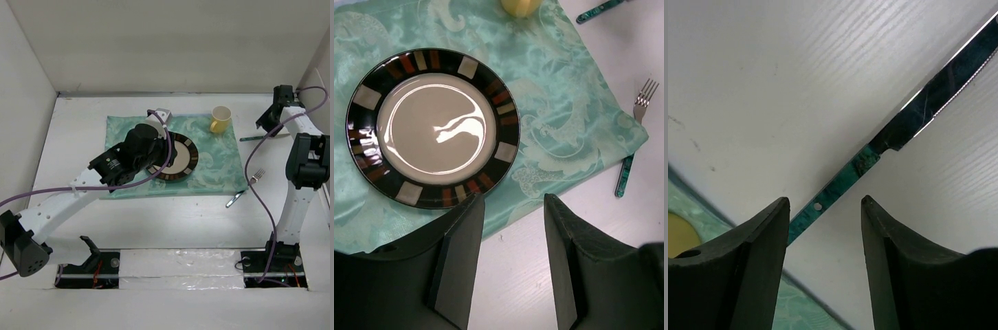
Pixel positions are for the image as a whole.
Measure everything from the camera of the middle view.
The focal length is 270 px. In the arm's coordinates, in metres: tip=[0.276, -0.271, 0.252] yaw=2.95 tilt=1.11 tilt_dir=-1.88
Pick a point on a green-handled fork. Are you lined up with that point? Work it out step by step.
Green-handled fork: pixel (624, 179)
Spot straight below the gripper: (478, 215)
Offset right in the image ≈ 0.231 m
Offset up in the image ≈ 0.058 m
Image right, in the arm's axes = (cos(yaw), sin(yaw)) = (cos(2.95), sin(2.95)) = (-0.982, 0.190)
Image up, in the arm's axes = (-sin(yaw), cos(yaw)) = (-0.190, -0.982)
Move = offset right × image right + offset up × image up = 0.231 × (-0.982, 0.190) + 0.058 × (-0.190, -0.982) = (-0.238, -0.013) m
New position = tip + move = (0.276, -0.271) + (-0.238, -0.013) = (0.038, -0.284) m
Distance to move = √((-0.238)² + (-0.013)²) = 0.238 m
Lined up (within 0.02 m)? 0.238 ≥ 0.02, so no
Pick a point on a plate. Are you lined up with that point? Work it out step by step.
Plate: pixel (432, 127)
Spot straight below the gripper: (478, 215)
Offset right in the image ≈ -0.067 m
Offset up in the image ≈ 0.120 m
Image right, in the arm's axes = (cos(yaw), sin(yaw)) = (cos(2.95), sin(2.95)) = (-0.982, 0.190)
Image up, in the arm's axes = (-sin(yaw), cos(yaw)) = (-0.190, -0.982)
Move = offset right × image right + offset up × image up = -0.067 × (-0.982, 0.190) + 0.120 × (-0.190, -0.982) = (0.043, -0.131) m
New position = tip + move = (0.276, -0.271) + (0.043, -0.131) = (0.319, -0.402) m
Distance to move = √(0.043² + (-0.131)²) = 0.138 m
Lined up (within 0.02 m)? 0.138 ≥ 0.02, so no
